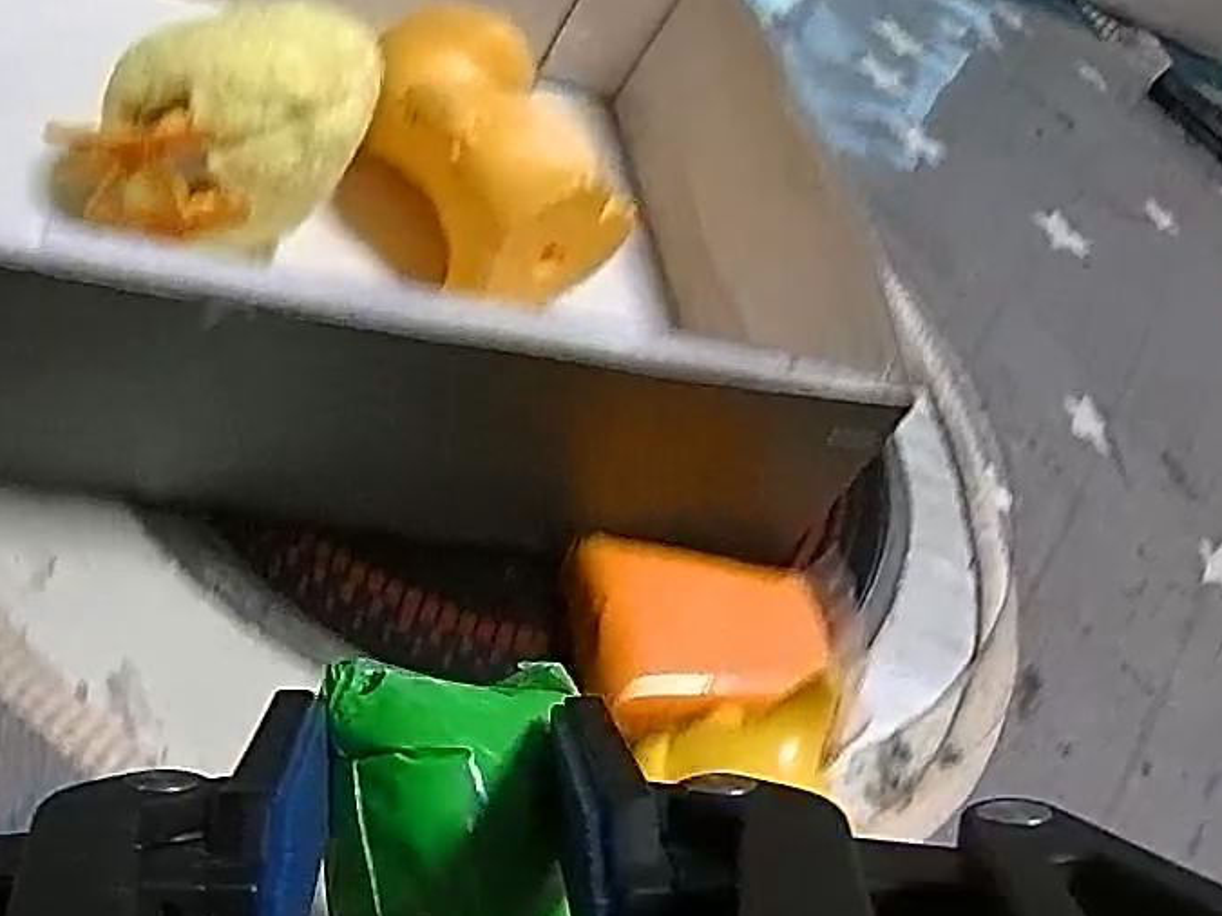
(1) A scan reads the image's pixels row by row starting from the bottom. Which does it reach first, the yellow toy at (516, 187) or the orange block at (677, 636)?
Solution: the orange block
(2) With a gradient filter shading the lower part of the frame, which of the yellow toy or the orange block at (677, 636) receives heavier shading?
Solution: the orange block
